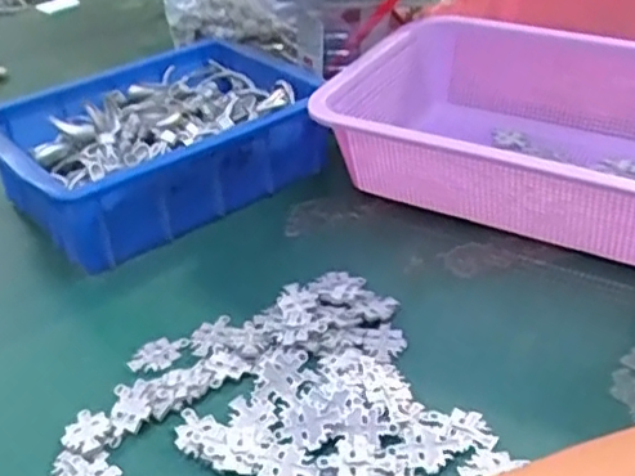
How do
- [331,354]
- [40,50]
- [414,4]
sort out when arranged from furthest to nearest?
[40,50] > [414,4] > [331,354]

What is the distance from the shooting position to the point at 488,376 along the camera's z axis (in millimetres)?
424

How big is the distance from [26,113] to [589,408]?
0.465m

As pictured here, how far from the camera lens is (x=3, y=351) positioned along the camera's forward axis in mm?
463

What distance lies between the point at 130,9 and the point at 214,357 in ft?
2.287

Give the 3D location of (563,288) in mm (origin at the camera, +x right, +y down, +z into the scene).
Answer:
(159, 33, 490)

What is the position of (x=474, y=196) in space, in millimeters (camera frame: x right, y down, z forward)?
(109, -29, 525)

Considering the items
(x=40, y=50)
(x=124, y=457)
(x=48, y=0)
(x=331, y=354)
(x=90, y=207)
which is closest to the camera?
(x=124, y=457)

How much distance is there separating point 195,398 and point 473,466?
6.10 inches

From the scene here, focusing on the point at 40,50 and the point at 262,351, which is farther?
the point at 40,50

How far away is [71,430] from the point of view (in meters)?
0.407

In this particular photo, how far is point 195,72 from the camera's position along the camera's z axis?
26.83 inches

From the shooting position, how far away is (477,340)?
17.70 inches

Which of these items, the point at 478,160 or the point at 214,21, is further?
the point at 214,21

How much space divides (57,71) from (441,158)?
503mm

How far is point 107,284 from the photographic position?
0.519 m

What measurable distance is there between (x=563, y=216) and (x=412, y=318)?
0.405ft

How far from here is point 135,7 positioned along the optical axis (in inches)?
39.47

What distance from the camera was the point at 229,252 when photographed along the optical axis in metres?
0.541

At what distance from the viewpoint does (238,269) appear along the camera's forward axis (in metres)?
0.525

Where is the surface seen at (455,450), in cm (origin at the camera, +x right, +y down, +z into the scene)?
(7.0, 10.8, 38.5)

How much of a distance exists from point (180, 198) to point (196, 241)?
3.4cm
